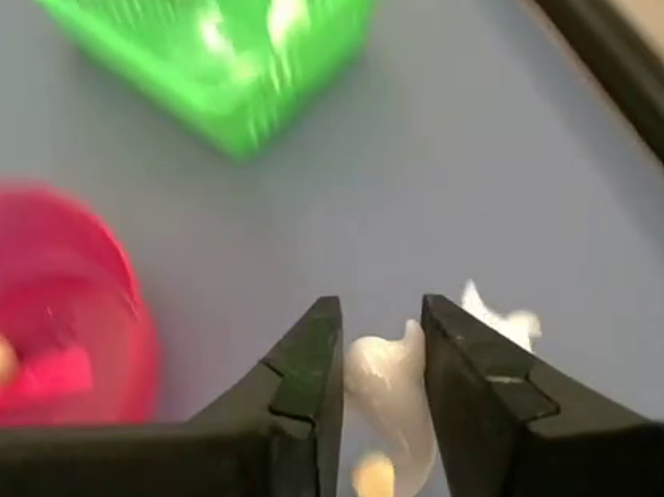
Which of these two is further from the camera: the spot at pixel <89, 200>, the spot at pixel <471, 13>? spot at pixel <471, 13>
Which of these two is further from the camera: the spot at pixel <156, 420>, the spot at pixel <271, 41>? spot at pixel <271, 41>
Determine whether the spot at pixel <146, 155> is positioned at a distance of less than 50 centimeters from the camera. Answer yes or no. yes
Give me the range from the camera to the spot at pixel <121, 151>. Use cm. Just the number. 23.6
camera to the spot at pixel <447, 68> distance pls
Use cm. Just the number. 24.8
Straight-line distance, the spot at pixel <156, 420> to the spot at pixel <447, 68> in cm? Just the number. 20.1
